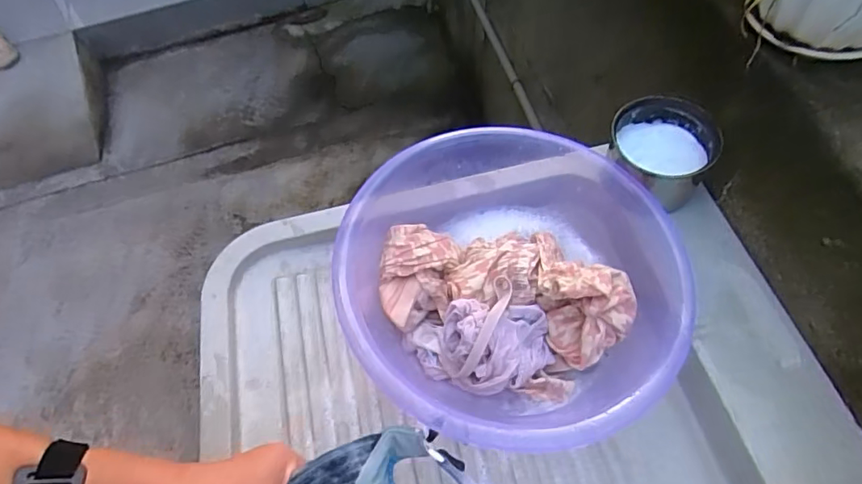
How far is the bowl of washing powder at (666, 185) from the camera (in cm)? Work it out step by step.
Opposite edges: (621, 106), (701, 181)
Actual size ≈ 11.8 cm
Size in pixels = √((701 - 621)² + (181 - 106)²) = 110 px
Focal length ≈ 530 px
Distance = focal length · actual size / size in pixels = 530 · 11.8 / 110 = 56.9 cm
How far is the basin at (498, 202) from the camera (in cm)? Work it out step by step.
Opposite edges: (333, 288), (695, 290)
Actual size ≈ 35.9 cm
Size in pixels = √((695 - 333)² + (290 - 288)²) = 362 px
Distance = focal length · actual size / size in pixels = 530 · 35.9 / 362 = 52.6 cm
